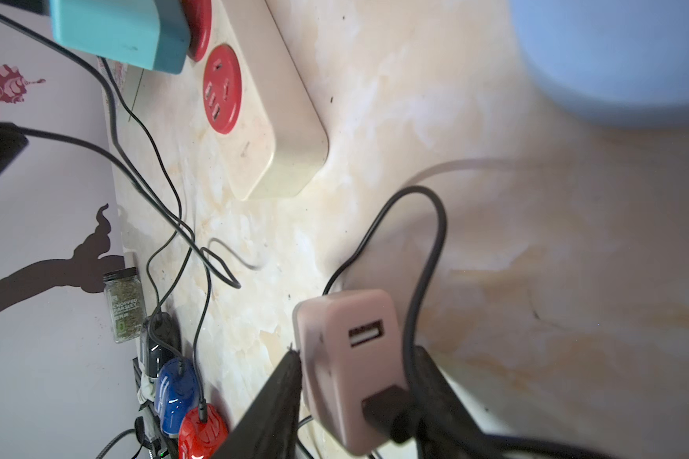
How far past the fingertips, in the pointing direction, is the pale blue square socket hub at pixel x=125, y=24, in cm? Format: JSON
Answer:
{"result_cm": 6.8}
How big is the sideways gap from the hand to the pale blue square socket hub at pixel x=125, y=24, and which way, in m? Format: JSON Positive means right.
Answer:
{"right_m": -0.097}
